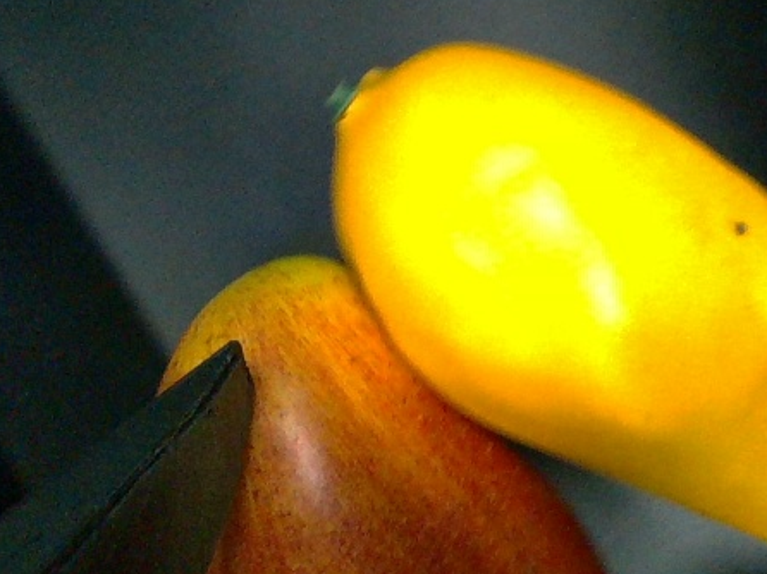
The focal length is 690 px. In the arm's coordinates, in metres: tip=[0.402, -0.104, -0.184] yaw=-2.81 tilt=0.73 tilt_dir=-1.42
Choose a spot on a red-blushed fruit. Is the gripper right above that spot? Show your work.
Red-blushed fruit: at (362, 476)
Going straight down, the gripper lands at: (518, 363)
Gap right in the picture ≈ -0.021 m
Gap up in the picture ≈ -0.016 m
Picture right, in the arm's axes = (cos(yaw), sin(yaw)) = (cos(-2.81), sin(-2.81)) = (-0.946, -0.326)
Picture up, in the arm's axes = (-sin(yaw), cos(yaw)) = (0.326, -0.946)
Move = gap right · picture right + gap up · picture up = -0.021 · (-0.946, -0.326) + (-0.016) · (0.326, -0.946) = (0.015, 0.022) m
New position = tip + move = (0.402, -0.104) + (0.015, 0.022) = (0.417, -0.082) m
Distance to move = √(0.015² + 0.022²) = 0.027 m
Lined up (within 0.02 m)? 0.027 ≥ 0.02, so no
